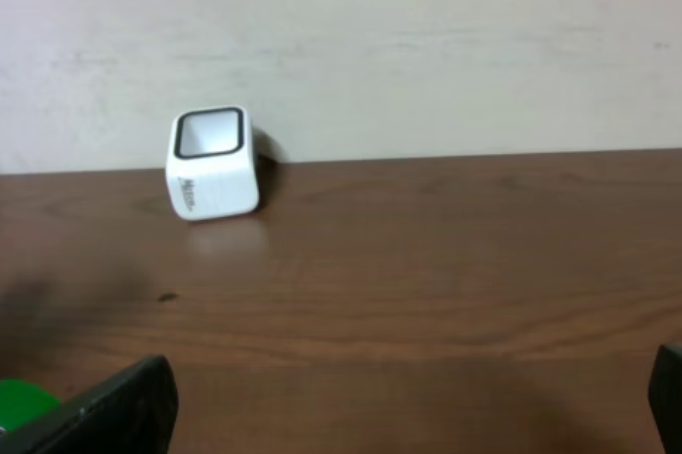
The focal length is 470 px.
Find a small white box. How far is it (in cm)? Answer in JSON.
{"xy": [210, 159], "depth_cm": 47.1}
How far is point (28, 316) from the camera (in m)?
0.379
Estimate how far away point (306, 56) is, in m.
0.544
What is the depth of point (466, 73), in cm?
54.8
